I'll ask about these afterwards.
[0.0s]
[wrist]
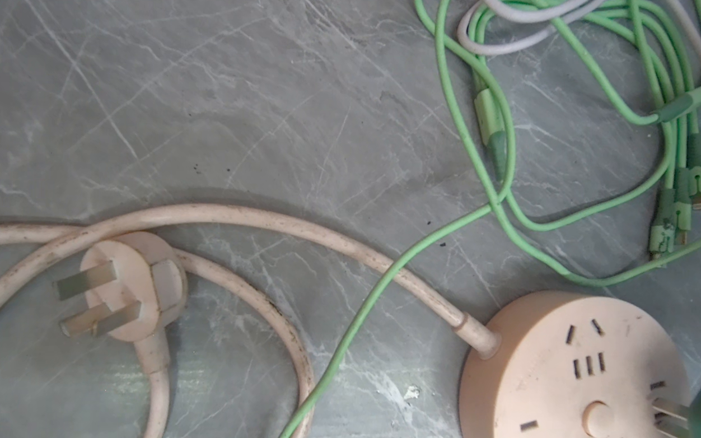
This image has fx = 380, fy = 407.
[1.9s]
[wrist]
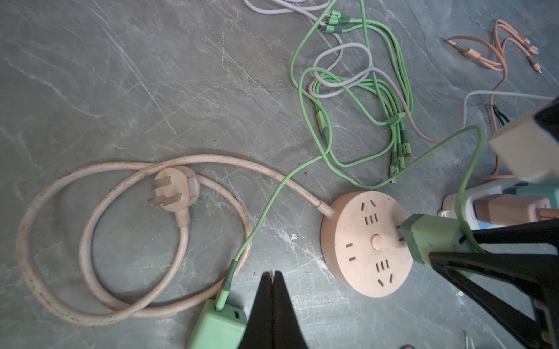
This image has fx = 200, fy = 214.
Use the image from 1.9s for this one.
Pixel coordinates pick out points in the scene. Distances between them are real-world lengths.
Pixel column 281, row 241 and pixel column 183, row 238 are 95 mm apart.
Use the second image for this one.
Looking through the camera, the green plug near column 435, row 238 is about 168 mm away.
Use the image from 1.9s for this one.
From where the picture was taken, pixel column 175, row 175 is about 166 mm away.
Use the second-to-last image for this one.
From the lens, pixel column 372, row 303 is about 157 mm away.
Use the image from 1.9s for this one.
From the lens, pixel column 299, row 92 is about 202 mm away.
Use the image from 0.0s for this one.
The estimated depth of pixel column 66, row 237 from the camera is 142 mm.
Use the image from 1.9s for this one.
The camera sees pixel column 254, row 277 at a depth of 196 mm.
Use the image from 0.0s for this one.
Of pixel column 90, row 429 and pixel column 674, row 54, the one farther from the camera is pixel column 674, row 54.
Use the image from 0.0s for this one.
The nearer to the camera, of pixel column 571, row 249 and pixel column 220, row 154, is pixel column 220, row 154.
